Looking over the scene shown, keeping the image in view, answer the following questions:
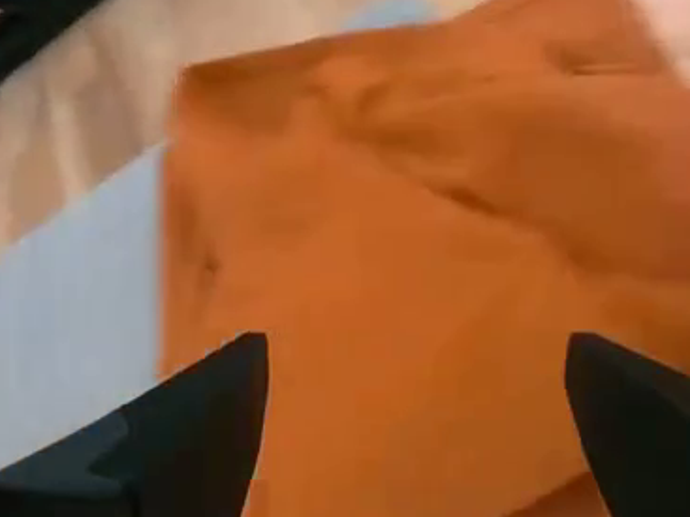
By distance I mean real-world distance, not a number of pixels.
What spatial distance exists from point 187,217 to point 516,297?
0.484 feet

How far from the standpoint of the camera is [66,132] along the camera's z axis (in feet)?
1.340

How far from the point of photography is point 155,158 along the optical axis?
34.5cm

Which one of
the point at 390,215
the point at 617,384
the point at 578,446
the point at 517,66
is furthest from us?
the point at 517,66

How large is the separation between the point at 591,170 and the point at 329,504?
0.422 feet

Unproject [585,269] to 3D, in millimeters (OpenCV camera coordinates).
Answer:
(73, 3, 183)

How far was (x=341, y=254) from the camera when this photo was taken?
22.0 cm

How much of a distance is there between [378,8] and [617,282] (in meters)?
0.207

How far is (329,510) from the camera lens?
0.594 ft

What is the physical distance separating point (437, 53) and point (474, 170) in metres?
0.080

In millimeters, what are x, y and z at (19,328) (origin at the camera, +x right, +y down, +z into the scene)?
(-173, 37, 328)

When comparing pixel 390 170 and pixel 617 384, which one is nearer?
pixel 617 384

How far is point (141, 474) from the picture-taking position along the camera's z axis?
60 mm

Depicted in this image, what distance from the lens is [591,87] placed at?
0.627 ft

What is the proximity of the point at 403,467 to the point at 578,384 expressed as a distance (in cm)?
9.1

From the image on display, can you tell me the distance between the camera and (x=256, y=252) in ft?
0.765

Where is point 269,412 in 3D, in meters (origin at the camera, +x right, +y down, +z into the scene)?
(-0.025, 0.051, 0.205)

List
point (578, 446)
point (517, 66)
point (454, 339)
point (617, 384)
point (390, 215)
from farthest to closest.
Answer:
1. point (517, 66)
2. point (390, 215)
3. point (454, 339)
4. point (578, 446)
5. point (617, 384)

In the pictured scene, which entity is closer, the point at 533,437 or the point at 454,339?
the point at 533,437

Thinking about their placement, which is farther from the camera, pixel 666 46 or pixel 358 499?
pixel 666 46

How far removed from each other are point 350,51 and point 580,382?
0.730 feet

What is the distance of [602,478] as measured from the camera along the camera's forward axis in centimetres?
9.3

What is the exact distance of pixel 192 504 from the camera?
0.238 feet
